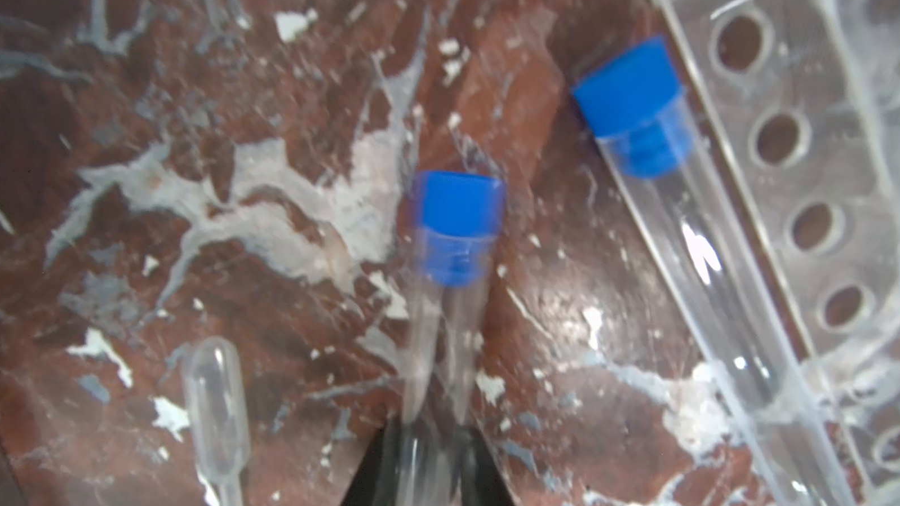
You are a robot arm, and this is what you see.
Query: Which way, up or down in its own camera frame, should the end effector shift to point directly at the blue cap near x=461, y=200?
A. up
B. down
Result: A
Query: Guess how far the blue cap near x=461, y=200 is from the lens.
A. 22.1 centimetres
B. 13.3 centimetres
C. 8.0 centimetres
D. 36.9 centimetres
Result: C
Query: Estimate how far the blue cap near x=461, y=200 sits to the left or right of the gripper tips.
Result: 0.8 centimetres right
